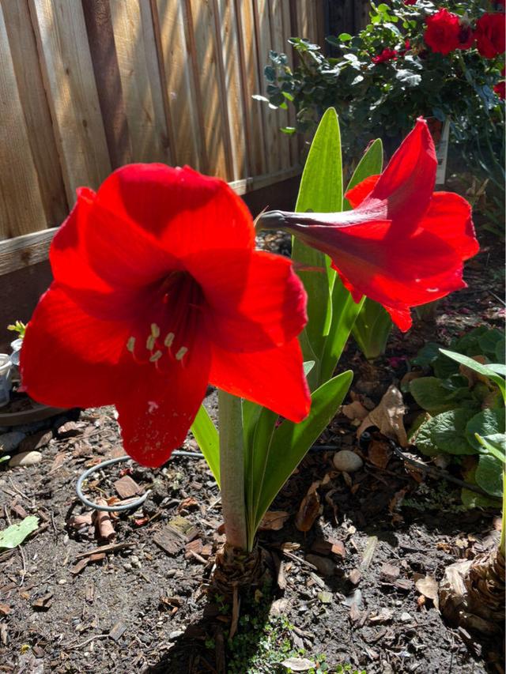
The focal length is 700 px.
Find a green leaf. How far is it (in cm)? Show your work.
Location: (320, 201)
Edge pixels: (311, 385), (330, 108)
Size in pixels = sqrt((330 - 311)^2 + (385 - 108)^2) = 278 px
Actual size ≈ 23.4 cm
Depth = focal length * actual size / size in pixels = 700 * 23.4 / 278 = 58.9 cm
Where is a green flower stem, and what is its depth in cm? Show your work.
Location: (232, 470)
Edge pixels: (226, 393), (239, 547)
Size in pixels = sqrt((239 - 226)^2 + (547 - 393)^2) = 155 px
Actual size ≈ 11.3 cm
Depth = focal length * actual size / size in pixels = 700 * 11.3 / 155 = 51.0 cm
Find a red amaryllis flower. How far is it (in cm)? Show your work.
Location: (165, 309)
Edge pixels: (51, 257), (303, 373)
Size in pixels = sqrt((303 - 51)^2 + (373 - 257)^2) = 277 px
Actual size ≈ 14.8 cm
Depth = focal length * actual size / size in pixels = 700 * 14.8 / 277 = 37.4 cm
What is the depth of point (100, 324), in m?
0.39
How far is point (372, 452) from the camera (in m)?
0.74
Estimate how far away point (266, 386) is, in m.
0.38
